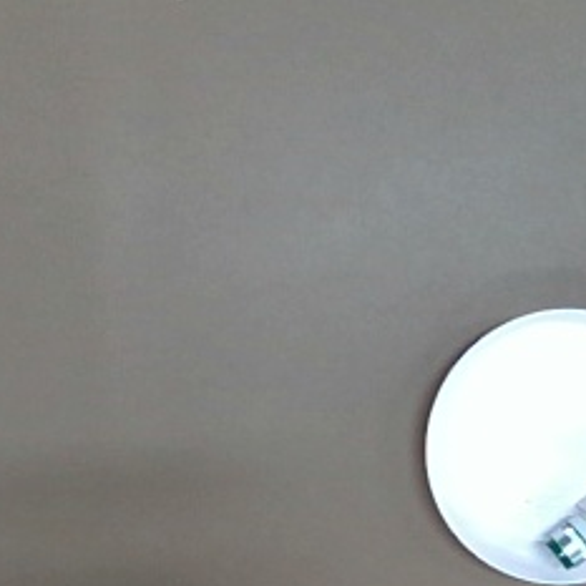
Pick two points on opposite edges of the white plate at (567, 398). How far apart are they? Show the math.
Actual size ≈ 18.2 cm
Edge pixels: (564, 310), (564, 584)
Size in pixels = 584 - 310 = 274 px
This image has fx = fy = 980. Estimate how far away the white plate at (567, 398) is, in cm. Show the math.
Depth = focal length × actual size / size in pixels = 980 × 18.2 / 274 = 65.1 cm
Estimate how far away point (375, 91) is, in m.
0.64
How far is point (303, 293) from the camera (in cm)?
65.3
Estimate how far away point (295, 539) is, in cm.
66.8
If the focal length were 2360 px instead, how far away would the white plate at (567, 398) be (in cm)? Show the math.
Depth = focal length × actual size / size in pixels = 2360 × 18.2 / 274 = 156.8 cm
